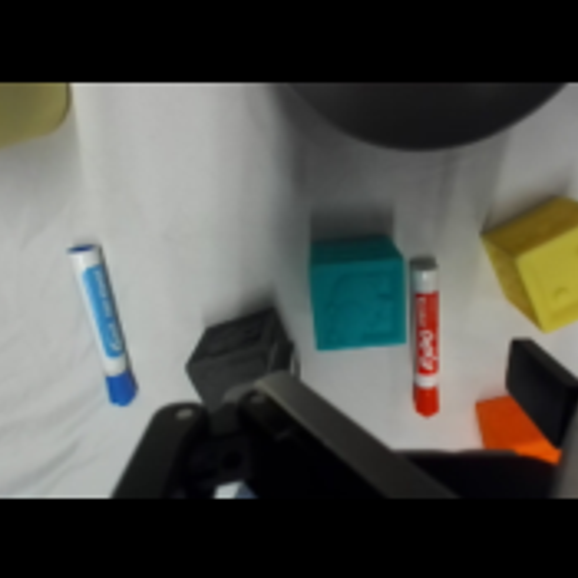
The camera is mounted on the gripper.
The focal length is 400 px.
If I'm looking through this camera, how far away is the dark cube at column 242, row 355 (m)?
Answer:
About 0.252 metres.
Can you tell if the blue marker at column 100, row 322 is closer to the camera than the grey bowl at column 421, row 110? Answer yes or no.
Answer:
No.
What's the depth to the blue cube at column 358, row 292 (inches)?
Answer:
About 9.3 inches.
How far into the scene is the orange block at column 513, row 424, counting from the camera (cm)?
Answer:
About 28.8 centimetres.
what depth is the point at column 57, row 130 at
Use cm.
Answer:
About 26.2 centimetres.
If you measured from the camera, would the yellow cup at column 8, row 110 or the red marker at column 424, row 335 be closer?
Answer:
The yellow cup.
